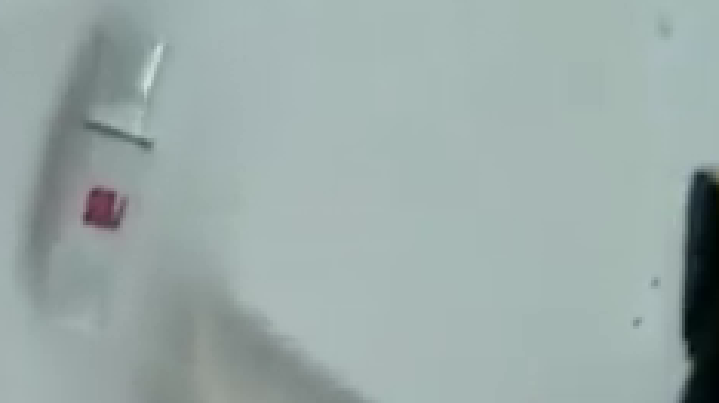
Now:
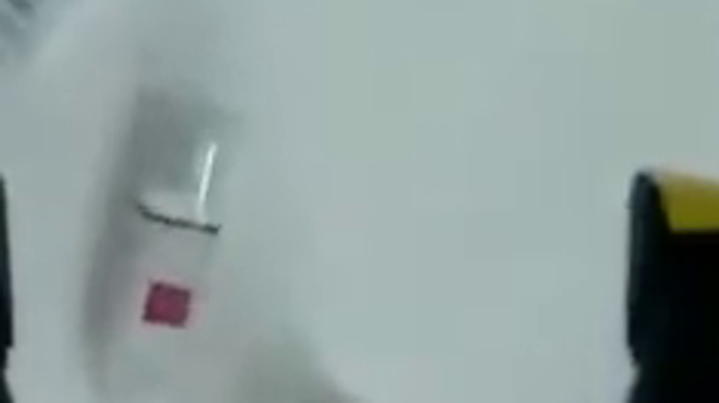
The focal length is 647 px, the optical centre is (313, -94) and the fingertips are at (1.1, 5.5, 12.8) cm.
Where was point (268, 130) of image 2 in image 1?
[206, 63]
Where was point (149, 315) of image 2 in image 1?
[88, 217]
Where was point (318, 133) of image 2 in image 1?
[245, 69]
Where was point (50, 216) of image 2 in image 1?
[7, 130]
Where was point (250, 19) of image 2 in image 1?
out of view
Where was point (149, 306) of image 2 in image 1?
[88, 208]
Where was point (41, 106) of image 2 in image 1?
[7, 31]
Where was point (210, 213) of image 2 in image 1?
[146, 129]
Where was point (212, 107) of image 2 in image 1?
[157, 38]
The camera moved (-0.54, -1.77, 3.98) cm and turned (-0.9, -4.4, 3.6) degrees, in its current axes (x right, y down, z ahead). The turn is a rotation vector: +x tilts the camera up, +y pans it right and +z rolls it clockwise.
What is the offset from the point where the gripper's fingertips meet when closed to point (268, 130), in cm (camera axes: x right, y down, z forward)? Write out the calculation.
In image 1: (206, 63)
Lens distortion: small
With the camera's turn undone = (206, 63) rotated by (0.9, 4.4, -3.6) degrees = (266, 56)
Disparity in y = 56 - 130 = -74 px
Pixels from centre = 56 - (-94) = 150 px
Depth = (focal length * move down - pixels from centre * move ahead) / disparity = (647 * (-1.77) - 150 * 3.98) / (-74) = (-1145.19 - 597) / (-74) = -1742.19 / (-74) = 23.5 cm
Right of the camera ≈ -1.7 cm
Down from the camera ≈ 8.5 cm
Offset = (right, down, depth) - fingertips = (-1.7, 8.5, 23.5) - (1.1, 5.5, 12.8) = (-2.8, 3.0, 10.7) cm
Is that point where the fingertips would close? no
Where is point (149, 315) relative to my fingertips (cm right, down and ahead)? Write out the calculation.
In image 1: (88, 217)
Lens distortion: too large to triangulate
Depth by eye ≈ 17.4 cm
Right of the camera ≈ -5.3 cm
Down from the camera ≈ 13.2 cm
Offset = (right, down, depth) - fingertips = (-5.3, 13.2, 17.4) - (1.1, 5.5, 12.8) = (-6.4, 7.7, 4.6) cm
Is that point where the fingertips would close? no
